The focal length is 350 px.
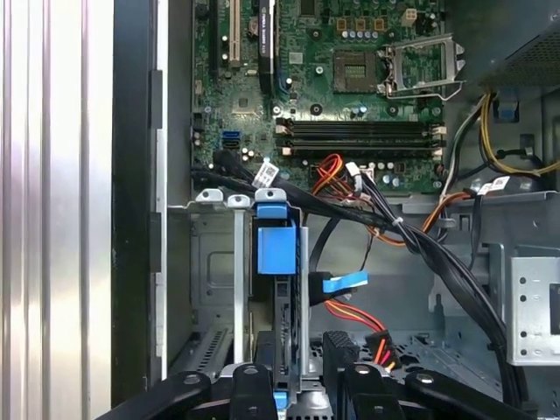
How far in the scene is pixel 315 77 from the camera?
0.34 metres

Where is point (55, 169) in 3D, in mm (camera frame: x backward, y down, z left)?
(-353, -46, 228)

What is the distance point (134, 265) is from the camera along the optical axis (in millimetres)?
177

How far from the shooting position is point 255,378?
10.9 centimetres

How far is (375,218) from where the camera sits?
290mm

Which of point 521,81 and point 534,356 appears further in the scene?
point 521,81

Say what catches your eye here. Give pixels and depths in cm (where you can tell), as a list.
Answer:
- disk [279, 254]: 19.5 cm
- loose blue-tipped data wire [346, 282]
- red-yellow power wire [360, 320]

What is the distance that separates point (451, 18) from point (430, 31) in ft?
0.07

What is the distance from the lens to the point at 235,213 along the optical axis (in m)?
0.20

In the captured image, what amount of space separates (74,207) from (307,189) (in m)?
0.24

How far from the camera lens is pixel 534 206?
0.721 feet

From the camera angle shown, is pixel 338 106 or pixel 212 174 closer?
pixel 212 174

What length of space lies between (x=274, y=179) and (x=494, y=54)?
0.659 feet

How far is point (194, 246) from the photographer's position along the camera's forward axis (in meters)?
0.35

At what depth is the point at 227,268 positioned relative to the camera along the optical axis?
0.35 metres

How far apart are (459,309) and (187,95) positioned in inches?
12.06

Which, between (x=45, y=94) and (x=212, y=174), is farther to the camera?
(x=45, y=94)

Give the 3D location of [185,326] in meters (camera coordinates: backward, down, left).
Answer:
(-0.308, 0.100, 0.082)
